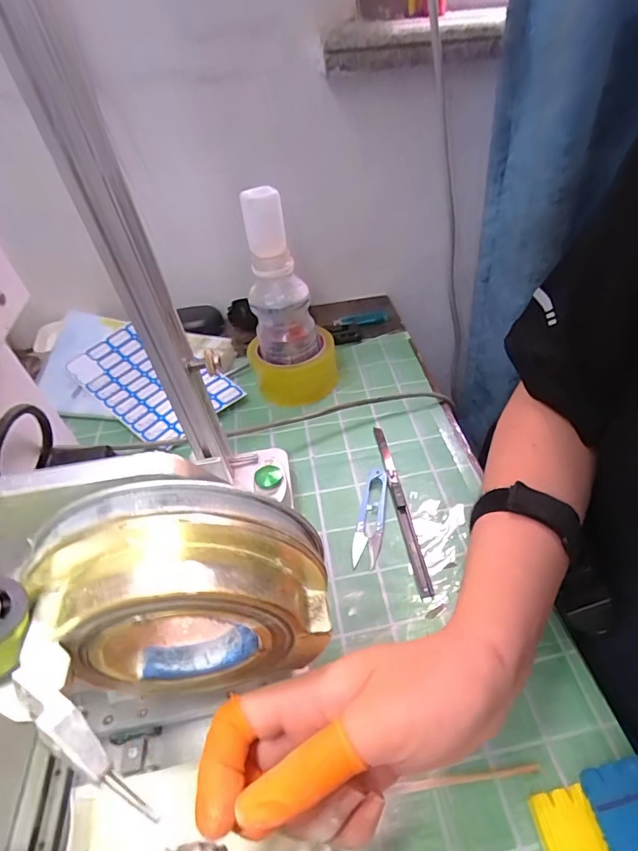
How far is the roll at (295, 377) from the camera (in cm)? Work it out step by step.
Edge pixels: (249, 363), (337, 363)
Physical size across the view ≈ 10.1 cm
Size in pixels = 337 - 249 = 88 px
Focal length ≈ 450 px
Distance from the camera = focal length × physical size / size in pixels = 450 × 10.1 / 88 = 51.6 cm
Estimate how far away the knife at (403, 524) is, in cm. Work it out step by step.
Edge pixels: (380, 428), (428, 598)
Physical size across the view ≈ 16.3 cm
Size in pixels = √((428 - 380)² + (598 - 428)²) = 177 px
Distance from the camera = focal length × physical size / size in pixels = 450 × 16.3 / 177 = 41.4 cm
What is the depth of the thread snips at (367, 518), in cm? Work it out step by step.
Edge pixels: (372, 471), (355, 568)
Physical size across the view ≈ 8.8 cm
Size in pixels = √((372 - 355)² + (568 - 471)²) = 98 px
Distance from the camera = focal length × physical size / size in pixels = 450 × 8.8 / 98 = 40.4 cm
